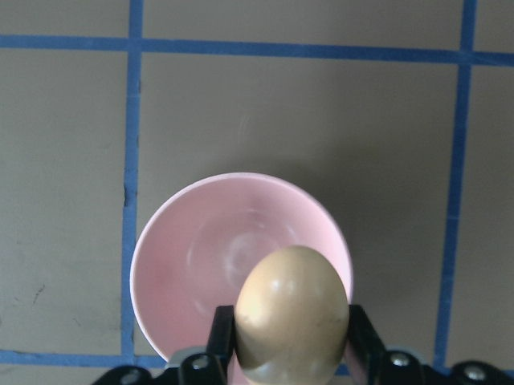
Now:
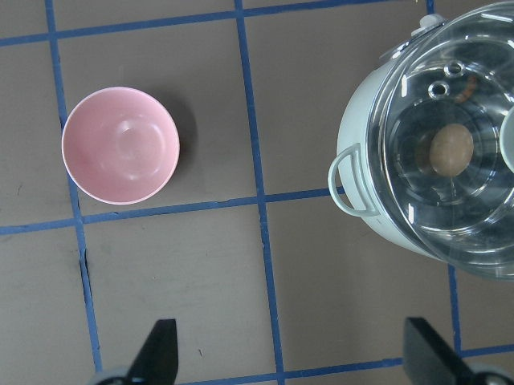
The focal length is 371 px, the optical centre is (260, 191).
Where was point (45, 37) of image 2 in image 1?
[121, 45]
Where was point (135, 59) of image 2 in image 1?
[270, 108]
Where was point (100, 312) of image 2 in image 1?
out of view
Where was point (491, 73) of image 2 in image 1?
out of view
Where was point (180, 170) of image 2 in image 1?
hidden
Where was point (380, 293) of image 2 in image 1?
out of view
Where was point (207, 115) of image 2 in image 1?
[376, 222]
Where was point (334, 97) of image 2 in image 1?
out of view
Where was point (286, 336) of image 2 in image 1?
out of view
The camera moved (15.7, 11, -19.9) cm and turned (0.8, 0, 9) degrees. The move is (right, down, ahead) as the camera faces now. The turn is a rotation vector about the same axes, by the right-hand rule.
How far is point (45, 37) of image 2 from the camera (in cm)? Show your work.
Match in image 1: (121, 45)
Lens distortion: small
Corrected for the turn = (121, 45) rotated by (-0.8, 0, -9) degrees = (101, 74)
Parallax in x = 101 - 45 = 56 px
Pixels from centre = 101 - 260 = -159 px
Depth = (focal length · move right - pixels from centre · move ahead) / parallax = (371 · 15.7 - (-159) · (-19.9)) / 56 = (5824.7 - 3164.1) / 56 = 2660.6 / 56 = 47.5 cm
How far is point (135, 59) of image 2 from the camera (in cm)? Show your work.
Match in image 1: (270, 108)
Lens distortion: small
Corrected for the turn = (270, 108) rotated by (-0.8, 0, -9) degrees = (257, 113)
Parallax in x = 257 - 135 = 122 px
Pixels from centre = 257 - 260 = -3 px
Depth = (focal length · move right - pixels from centre · move ahead) / parallax = (371 · 15.7 - (-3) · (-19.9)) / 122 = (5824.7 - 59.7) / 122 = 5765 / 122 = 47.3 cm
